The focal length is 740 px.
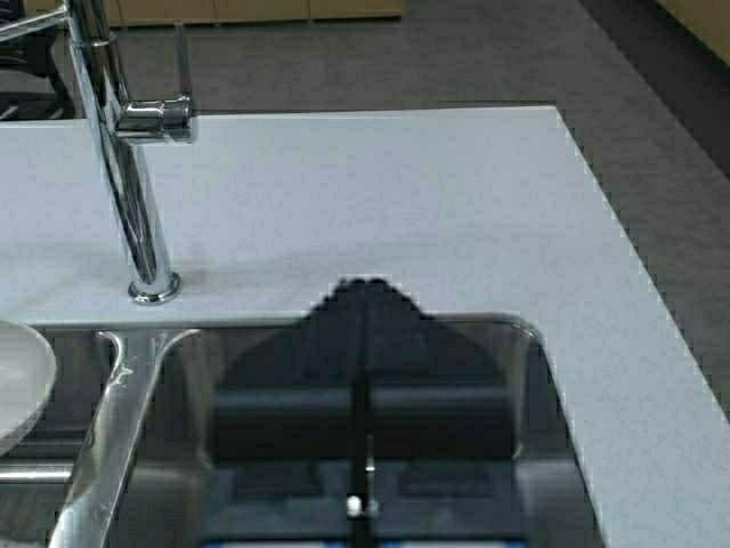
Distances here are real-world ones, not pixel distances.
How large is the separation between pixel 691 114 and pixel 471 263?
2.404 metres

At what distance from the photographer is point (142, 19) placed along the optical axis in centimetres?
375.6

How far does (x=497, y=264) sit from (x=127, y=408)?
1.272 feet

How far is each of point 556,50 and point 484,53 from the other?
0.352m

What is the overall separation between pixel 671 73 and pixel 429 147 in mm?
2484

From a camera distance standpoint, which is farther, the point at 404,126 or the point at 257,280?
the point at 404,126

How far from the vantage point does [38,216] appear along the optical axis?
2.836ft

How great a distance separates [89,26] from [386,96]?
2632mm

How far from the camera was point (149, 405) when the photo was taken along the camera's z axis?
0.603 metres

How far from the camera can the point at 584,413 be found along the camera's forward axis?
609mm

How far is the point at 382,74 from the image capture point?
11.076 ft

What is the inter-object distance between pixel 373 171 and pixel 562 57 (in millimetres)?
2810

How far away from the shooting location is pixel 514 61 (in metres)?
3.479

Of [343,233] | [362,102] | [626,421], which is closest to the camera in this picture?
[626,421]

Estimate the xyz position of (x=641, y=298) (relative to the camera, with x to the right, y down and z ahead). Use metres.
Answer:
(0.243, 0.043, 0.725)

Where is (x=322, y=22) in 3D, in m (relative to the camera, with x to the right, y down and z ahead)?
(-0.403, -1.266, 3.969)

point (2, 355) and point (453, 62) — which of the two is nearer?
point (2, 355)

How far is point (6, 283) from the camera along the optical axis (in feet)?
2.473

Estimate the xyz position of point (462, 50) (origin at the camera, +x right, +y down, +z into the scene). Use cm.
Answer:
(32.6, -101.0, 361.2)

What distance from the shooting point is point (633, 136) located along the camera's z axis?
2.784 metres

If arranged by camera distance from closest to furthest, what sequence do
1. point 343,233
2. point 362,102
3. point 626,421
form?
point 626,421 < point 343,233 < point 362,102

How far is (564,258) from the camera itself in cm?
78.1

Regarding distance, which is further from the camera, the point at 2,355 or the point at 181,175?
the point at 181,175
